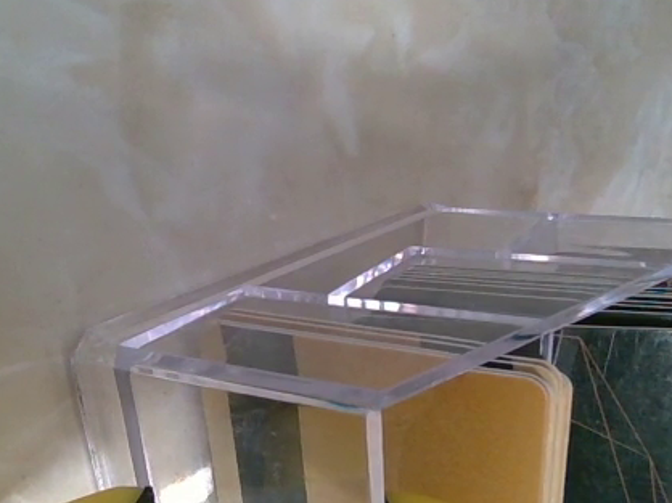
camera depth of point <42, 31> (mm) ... 84
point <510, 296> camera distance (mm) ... 109
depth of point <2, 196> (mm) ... 83
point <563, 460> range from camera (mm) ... 95
